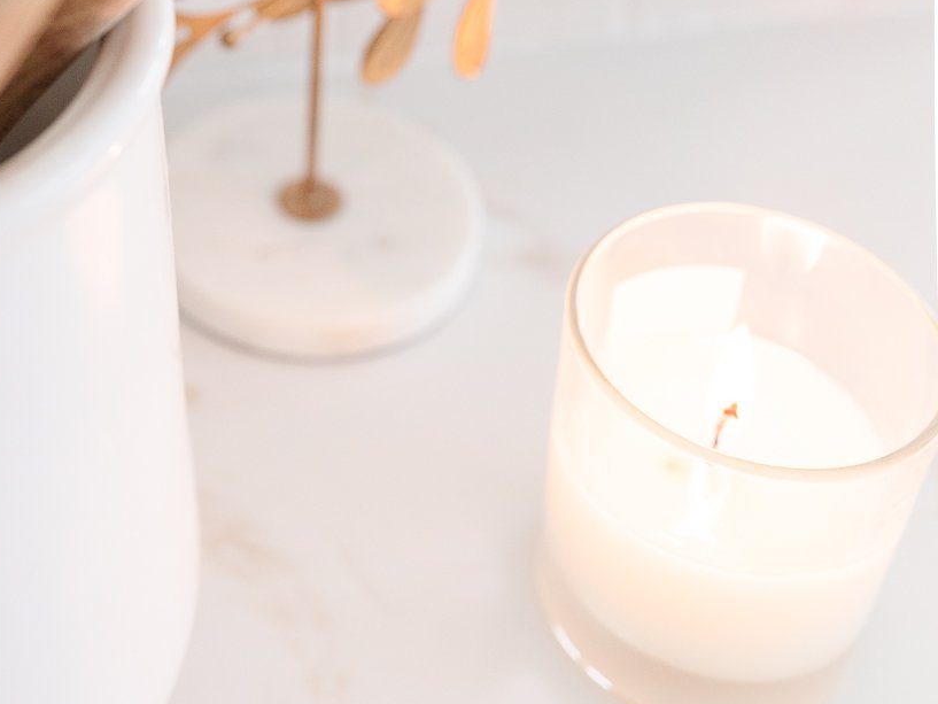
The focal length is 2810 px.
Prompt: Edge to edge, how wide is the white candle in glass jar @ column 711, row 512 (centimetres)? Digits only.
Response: 9

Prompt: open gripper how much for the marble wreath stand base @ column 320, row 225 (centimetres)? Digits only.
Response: 10

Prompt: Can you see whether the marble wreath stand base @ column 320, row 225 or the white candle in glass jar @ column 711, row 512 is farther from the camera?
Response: marble wreath stand base

